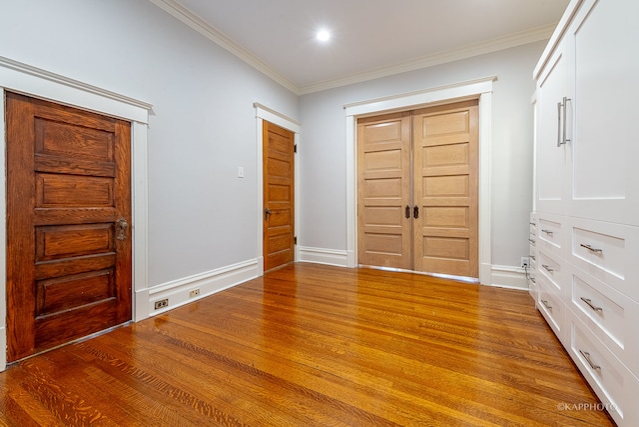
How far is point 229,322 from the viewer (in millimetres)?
2166

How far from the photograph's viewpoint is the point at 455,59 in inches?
126

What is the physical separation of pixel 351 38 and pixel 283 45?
793 millimetres

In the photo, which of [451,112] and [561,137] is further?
[451,112]

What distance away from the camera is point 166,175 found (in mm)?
2381

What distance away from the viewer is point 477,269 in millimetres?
3213

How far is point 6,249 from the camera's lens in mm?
1550

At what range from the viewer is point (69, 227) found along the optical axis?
1830mm

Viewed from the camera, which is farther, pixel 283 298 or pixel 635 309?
pixel 283 298

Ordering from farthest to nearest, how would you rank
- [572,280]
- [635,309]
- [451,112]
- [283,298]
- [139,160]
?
1. [451,112]
2. [283,298]
3. [139,160]
4. [572,280]
5. [635,309]

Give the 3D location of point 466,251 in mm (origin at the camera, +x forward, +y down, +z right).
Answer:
(3287, 469, 1819)

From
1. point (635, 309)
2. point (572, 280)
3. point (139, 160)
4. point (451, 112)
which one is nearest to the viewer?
point (635, 309)

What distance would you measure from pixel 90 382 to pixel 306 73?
385 cm

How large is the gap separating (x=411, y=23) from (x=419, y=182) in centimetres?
176

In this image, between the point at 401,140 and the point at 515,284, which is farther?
the point at 401,140

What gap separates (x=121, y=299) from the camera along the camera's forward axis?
210 centimetres

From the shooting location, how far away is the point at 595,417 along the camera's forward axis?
118 centimetres

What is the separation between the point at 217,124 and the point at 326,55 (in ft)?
5.30

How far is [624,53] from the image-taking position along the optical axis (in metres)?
1.09

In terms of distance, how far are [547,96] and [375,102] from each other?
202 cm

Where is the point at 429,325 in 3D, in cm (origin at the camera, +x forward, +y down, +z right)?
(208, 87, 86)

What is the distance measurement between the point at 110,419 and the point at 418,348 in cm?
168

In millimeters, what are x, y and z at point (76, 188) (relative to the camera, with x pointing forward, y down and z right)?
(1853, -174, -1692)
